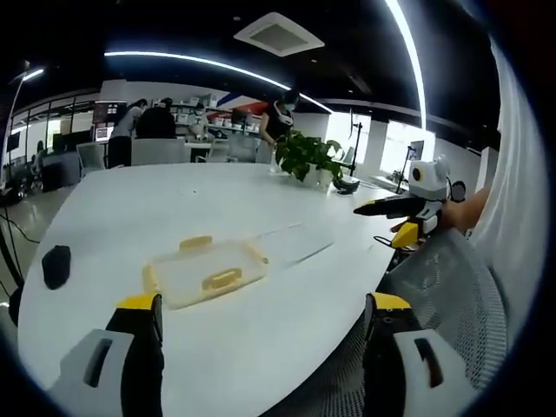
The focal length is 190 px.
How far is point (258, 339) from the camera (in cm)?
17.4
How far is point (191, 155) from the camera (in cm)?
280.3
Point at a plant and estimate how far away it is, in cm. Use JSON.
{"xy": [300, 151], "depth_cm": 84.5}
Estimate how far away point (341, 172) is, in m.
0.93
